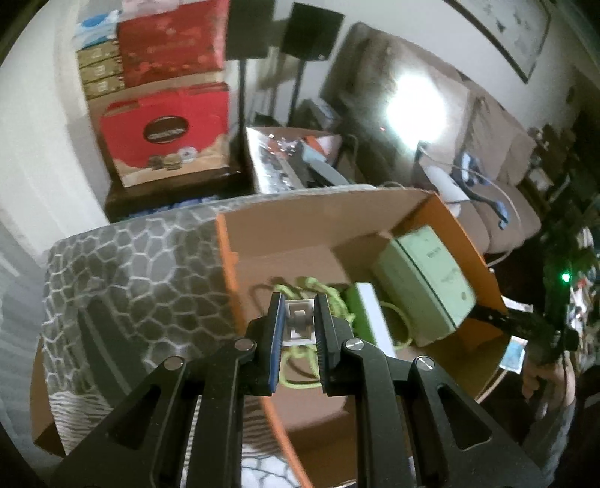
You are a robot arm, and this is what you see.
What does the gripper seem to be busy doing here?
Handling items in a box
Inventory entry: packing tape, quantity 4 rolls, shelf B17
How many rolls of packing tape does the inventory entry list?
The entry lists 4 rolls of packing tape.
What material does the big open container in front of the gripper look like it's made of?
It looks like it's made of cardboard.
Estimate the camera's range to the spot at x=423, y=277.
21.8 centimeters
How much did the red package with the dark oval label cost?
I can't tell its price from the photo.
